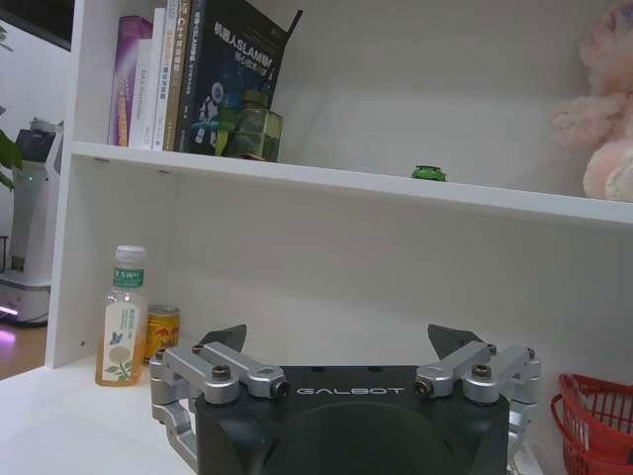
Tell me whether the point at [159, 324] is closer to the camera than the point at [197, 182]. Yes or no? Yes.
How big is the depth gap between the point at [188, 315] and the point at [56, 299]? 8.2 inches.
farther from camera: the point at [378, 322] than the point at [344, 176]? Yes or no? Yes.
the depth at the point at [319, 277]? 27.2 inches.
